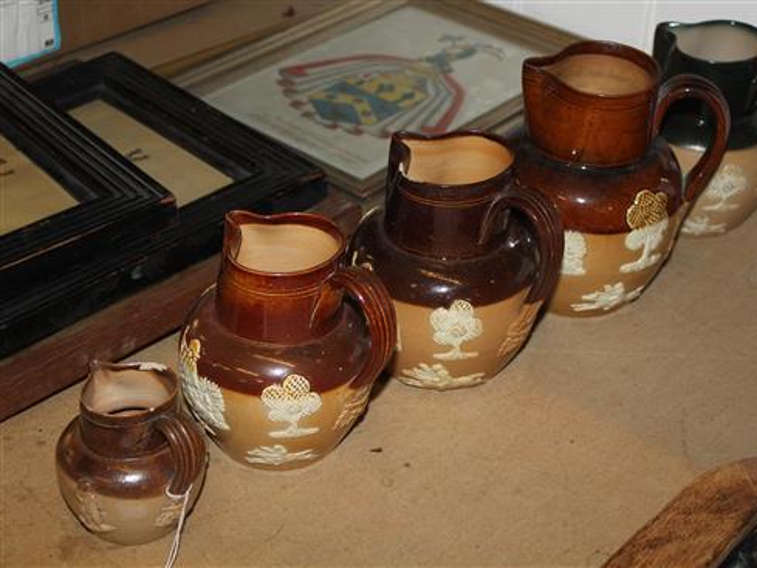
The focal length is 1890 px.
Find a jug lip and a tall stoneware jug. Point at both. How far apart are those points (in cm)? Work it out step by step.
Jug lip: at (598, 50), depth ~ 137.6 cm
Tall stoneware jug: at (610, 166), depth ~ 133.9 cm
Offset across the image ~ 8.7 cm
Depth offset = 137.6 - 133.9 = 3.7 cm
Distance = sqrt(offset across the image**2 + depth offset**2) = sqrt(8.7**2 + 3.7**2) = 9.5 cm
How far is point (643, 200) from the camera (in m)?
1.336
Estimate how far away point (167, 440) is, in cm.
117.4
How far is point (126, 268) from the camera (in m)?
1.341
